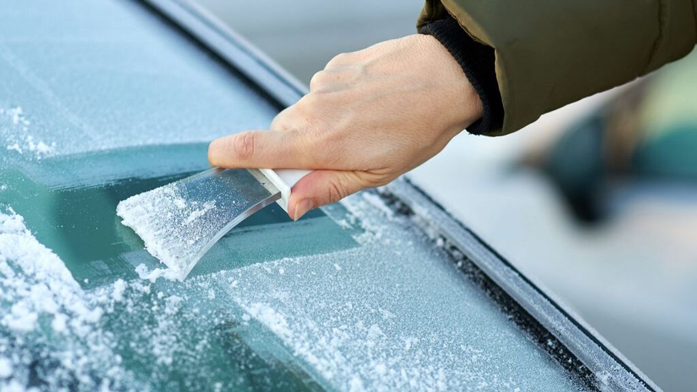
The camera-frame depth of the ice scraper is 65 cm.
